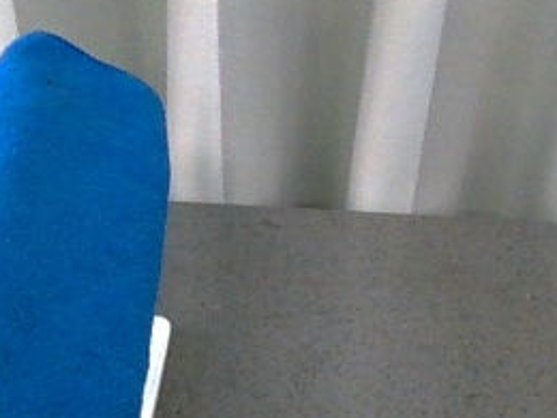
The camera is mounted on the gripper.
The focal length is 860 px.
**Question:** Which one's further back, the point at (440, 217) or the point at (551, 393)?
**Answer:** The point at (440, 217), I'd say.

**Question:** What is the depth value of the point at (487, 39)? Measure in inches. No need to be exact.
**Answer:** It's about 25 inches away.

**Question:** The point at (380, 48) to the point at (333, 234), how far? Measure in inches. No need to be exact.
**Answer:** It comes to 6 inches.

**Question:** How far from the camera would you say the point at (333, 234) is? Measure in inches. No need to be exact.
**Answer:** Looks like 26 inches.

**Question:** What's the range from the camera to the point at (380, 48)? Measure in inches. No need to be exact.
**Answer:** Roughly 25 inches from the viewpoint.

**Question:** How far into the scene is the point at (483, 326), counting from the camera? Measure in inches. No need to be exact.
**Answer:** That's 23 inches.

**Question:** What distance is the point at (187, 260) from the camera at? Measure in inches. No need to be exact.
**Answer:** About 24 inches from the camera.

